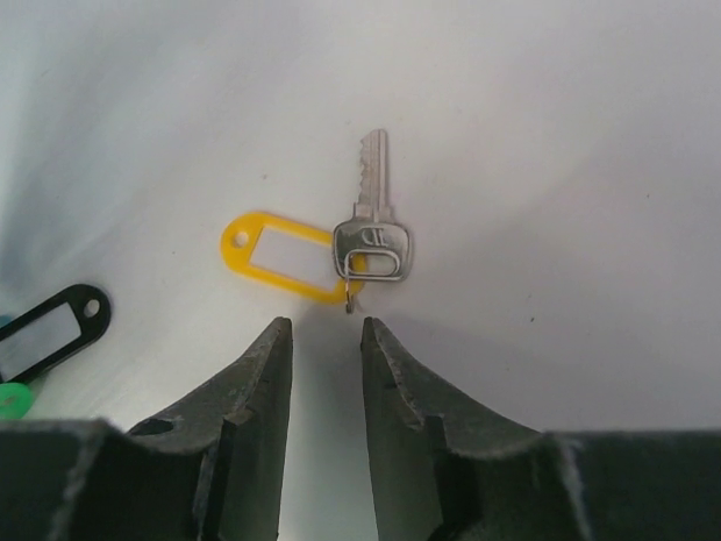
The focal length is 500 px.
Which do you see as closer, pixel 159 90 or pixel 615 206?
pixel 615 206

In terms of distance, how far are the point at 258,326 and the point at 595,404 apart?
0.10 meters

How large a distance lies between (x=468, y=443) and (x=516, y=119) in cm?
13.0

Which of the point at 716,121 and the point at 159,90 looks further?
the point at 159,90

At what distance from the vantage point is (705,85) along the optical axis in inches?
6.44

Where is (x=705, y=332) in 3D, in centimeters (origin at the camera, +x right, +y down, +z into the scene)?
(9.7, 1.7, 14.6)

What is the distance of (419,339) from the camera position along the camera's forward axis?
15.3 cm

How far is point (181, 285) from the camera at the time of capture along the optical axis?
164mm

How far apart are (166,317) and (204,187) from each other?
0.05 metres

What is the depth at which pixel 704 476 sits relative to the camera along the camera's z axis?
0.108ft

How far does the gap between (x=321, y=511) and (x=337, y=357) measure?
44 mm

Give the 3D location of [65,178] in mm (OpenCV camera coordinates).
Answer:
(-109, -34, 178)

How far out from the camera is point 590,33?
17.2cm

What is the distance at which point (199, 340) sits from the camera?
15.9cm

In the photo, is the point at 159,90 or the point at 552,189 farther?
the point at 159,90

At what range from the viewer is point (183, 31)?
0.19m

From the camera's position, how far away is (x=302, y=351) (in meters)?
0.15

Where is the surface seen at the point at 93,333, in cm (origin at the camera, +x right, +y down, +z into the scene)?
(-8.9, 2.1, 16.0)

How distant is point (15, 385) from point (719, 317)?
0.22 meters

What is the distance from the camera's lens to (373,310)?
0.513 ft

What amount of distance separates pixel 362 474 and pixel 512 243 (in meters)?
0.08
